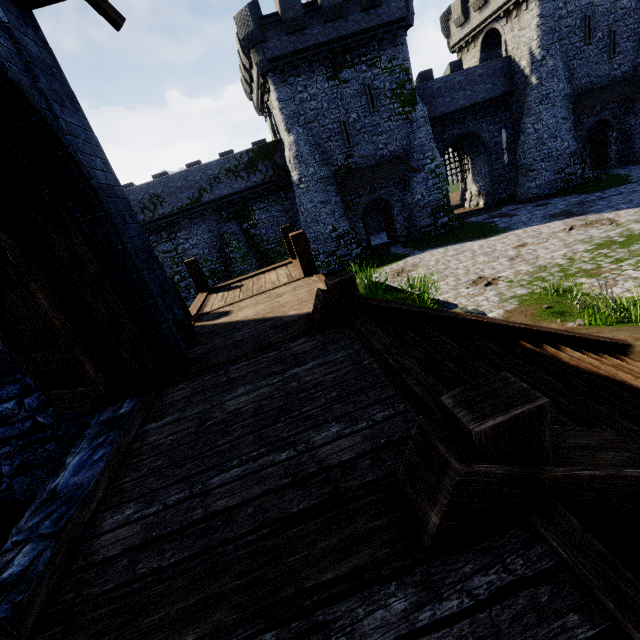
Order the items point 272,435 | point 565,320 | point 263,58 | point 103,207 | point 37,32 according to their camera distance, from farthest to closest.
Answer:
point 263,58 > point 565,320 > point 37,32 > point 103,207 > point 272,435

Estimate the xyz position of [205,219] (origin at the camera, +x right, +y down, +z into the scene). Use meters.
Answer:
(-9.20, -8.07, 25.70)

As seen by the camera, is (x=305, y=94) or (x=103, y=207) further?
(x=305, y=94)

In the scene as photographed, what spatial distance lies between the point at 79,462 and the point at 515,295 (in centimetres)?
1319

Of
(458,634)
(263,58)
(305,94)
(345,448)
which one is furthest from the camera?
(305,94)

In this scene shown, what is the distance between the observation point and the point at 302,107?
21.9 m

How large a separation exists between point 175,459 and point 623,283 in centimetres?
1366

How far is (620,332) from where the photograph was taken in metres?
6.52

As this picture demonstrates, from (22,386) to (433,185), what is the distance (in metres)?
26.4

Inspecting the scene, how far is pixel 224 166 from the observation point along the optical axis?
24484 mm

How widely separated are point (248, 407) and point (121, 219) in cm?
337

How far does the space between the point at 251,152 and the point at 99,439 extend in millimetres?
25529

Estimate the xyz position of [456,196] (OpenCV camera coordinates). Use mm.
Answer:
(17516, -15848, 41062)

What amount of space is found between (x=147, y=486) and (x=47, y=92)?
4.57 m

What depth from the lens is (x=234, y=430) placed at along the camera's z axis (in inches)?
113

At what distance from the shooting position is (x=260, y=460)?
7.93 ft

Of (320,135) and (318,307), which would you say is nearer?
(318,307)

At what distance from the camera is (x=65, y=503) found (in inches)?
108

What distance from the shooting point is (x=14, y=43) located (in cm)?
353

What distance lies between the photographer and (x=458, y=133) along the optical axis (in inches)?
1080

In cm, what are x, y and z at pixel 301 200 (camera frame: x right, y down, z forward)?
(-137, -886, 2373)

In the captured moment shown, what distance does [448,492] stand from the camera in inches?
55.5

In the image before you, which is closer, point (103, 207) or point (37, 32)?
point (103, 207)
